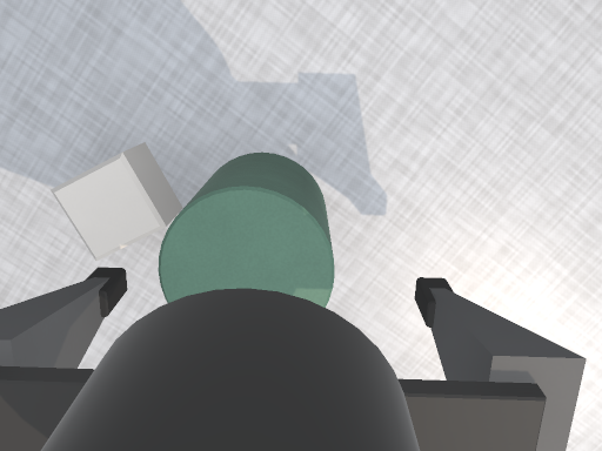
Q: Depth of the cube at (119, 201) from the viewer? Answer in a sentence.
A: In camera coordinates, the cube at (119, 201) has a depth of 18.5 cm.
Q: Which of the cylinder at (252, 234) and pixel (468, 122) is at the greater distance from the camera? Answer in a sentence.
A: Given the cylinder at (252, 234) and pixel (468, 122), the farther one from the lens is pixel (468, 122).
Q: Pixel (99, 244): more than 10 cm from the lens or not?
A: yes
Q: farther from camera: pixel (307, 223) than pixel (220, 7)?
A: no
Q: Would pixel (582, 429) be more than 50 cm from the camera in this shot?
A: no
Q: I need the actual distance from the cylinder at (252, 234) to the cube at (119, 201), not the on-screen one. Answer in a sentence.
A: The distance from the cylinder at (252, 234) to the cube at (119, 201) is 6.1 cm.
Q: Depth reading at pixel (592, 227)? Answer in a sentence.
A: The camera is separated from pixel (592, 227) by 21.7 cm.
